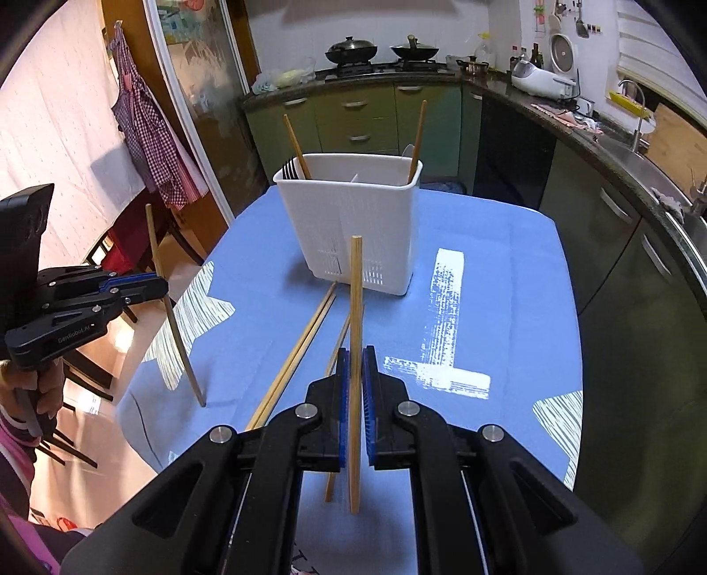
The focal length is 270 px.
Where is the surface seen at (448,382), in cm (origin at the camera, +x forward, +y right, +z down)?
(26.2, 10.1, 9.5)

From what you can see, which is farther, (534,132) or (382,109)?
(382,109)

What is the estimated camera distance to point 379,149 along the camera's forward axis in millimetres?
1510

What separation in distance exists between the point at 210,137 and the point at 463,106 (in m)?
1.359

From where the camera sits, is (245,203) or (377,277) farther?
(245,203)

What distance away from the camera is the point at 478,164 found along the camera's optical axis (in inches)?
49.57

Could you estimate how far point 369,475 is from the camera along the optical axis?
0.214m

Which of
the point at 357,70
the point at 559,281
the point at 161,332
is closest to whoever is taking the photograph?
the point at 559,281

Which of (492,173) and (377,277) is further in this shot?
(492,173)

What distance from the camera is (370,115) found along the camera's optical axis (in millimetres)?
1326

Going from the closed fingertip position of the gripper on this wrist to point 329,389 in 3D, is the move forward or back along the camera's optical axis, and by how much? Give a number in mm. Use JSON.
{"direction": "back", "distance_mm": 37}

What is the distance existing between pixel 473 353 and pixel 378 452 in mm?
248

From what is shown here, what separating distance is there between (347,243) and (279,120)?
1.468 meters

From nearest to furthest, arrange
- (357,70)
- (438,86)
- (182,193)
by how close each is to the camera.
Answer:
(182,193)
(438,86)
(357,70)

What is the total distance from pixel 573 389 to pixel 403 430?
289 millimetres

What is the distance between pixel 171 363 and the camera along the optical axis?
1.043ft

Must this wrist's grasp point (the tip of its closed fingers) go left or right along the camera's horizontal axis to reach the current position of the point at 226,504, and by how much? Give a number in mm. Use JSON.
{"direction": "left", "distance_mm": 32}

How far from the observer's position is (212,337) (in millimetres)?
338

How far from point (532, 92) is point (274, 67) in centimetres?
167.2

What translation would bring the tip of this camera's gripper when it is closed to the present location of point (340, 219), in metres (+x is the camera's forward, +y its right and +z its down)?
(0.135, -0.012, -0.108)

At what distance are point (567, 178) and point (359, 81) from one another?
1153 mm

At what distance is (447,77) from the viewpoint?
1096 millimetres

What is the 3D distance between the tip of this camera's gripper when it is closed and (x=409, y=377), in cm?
16.4

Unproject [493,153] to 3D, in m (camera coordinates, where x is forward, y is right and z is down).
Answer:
(1.054, 0.679, -0.663)

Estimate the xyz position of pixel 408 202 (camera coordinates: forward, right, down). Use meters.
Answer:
(0.225, 0.050, -0.077)

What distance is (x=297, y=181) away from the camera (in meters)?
0.243

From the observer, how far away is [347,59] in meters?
1.162
